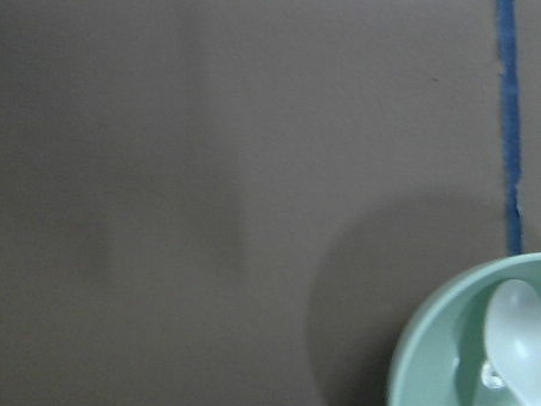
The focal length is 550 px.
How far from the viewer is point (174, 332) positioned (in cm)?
27.7

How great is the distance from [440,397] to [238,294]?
0.11 m

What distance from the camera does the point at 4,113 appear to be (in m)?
0.28

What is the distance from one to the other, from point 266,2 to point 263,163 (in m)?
0.08

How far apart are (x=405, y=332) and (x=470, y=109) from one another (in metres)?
0.12

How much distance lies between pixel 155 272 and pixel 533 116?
0.21 meters

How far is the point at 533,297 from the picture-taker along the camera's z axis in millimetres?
270

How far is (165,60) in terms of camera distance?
0.28 metres

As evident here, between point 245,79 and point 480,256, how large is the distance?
15.1cm

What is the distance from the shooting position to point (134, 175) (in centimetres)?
27.6

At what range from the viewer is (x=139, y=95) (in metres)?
0.28

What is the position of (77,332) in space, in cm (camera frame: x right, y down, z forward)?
(-9.4, 6.3, 27.6)

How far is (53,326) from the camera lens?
0.28 m

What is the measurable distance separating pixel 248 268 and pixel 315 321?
4.4 centimetres

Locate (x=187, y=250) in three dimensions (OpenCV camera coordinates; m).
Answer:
(-0.041, 0.024, 0.277)

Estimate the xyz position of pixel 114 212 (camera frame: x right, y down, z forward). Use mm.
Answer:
(-77, 5, 276)

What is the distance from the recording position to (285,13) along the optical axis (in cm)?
27.7

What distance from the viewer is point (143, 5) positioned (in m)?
0.28
